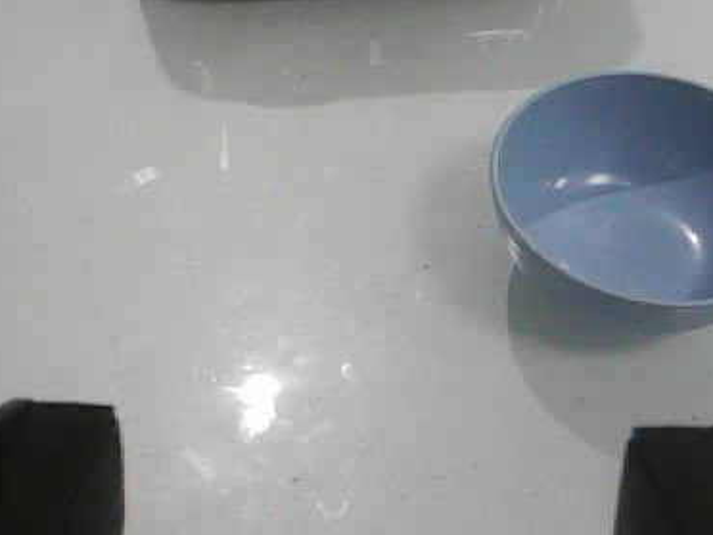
(1) what is distance of pixel 92,56 to the camera
Measure in mm. Use a full sentence.
Solution: From the lens, pixel 92,56 is about 539 mm away.
(2) what is distance of pixel 328,202 to the camera
Measure in mm. Use a full sentence.
Solution: From the lens, pixel 328,202 is about 468 mm away.
(3) what is distance of pixel 137,434 to the camera
Measure in mm. Use a full sentence.
Solution: From the lens, pixel 137,434 is about 391 mm away.
(4) what is distance of pixel 261,131 to the camera
Measure in mm. Use a full sentence.
Solution: From the lens, pixel 261,131 is about 500 mm away.
(5) what is distance of pixel 4,365 to the camera
Measure in mm. Use a full sentence.
Solution: From the lens, pixel 4,365 is about 412 mm away.
(6) what is distance of pixel 321,353 to the camera
Measure in mm. Use a full sentence.
Solution: From the lens, pixel 321,353 is about 413 mm away.
(7) Does pixel 627,20 sit beyond the 300 mm mark from the camera? Return a boolean.
Solution: true
